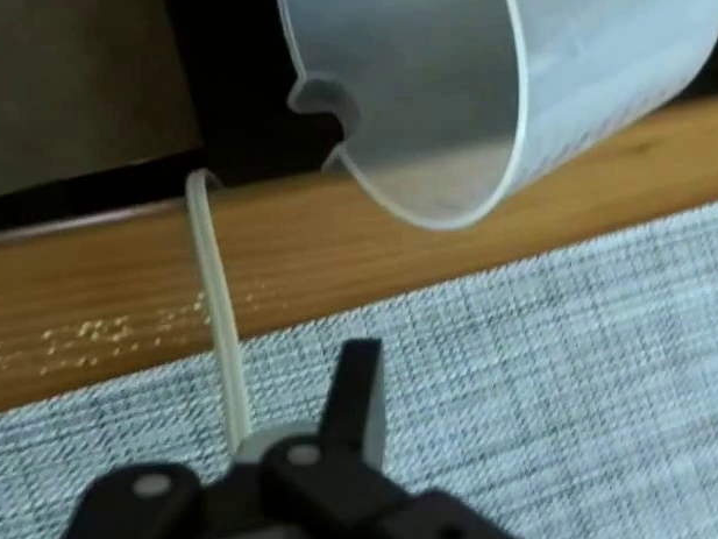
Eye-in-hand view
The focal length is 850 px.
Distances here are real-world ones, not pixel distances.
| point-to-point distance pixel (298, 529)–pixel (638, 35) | 7.9 inches |
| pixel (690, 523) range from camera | 12.4 inches |
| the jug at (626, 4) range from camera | 9.7 inches |
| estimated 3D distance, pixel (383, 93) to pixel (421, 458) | 5.2 inches |
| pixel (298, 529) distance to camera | 4.3 inches |
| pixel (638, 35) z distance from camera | 10.0 inches |
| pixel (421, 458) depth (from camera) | 12.2 inches |
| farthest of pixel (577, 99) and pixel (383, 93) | pixel (383, 93) |
